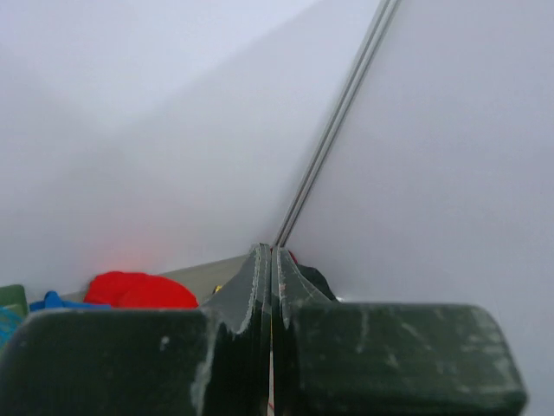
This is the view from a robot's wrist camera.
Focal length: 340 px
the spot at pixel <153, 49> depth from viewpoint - 55.5cm
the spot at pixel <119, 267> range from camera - 79.2cm
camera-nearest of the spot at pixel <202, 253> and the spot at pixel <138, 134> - the spot at pixel <138, 134>
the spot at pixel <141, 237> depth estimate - 77.7cm
